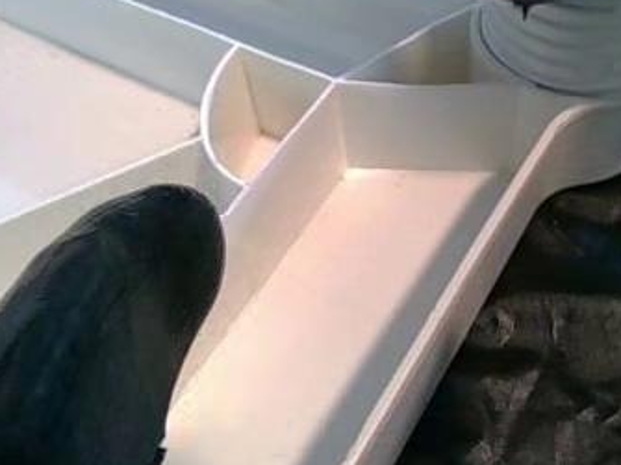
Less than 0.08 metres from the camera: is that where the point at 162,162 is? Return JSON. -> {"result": false}
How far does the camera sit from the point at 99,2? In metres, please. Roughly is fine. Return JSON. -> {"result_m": 0.22}
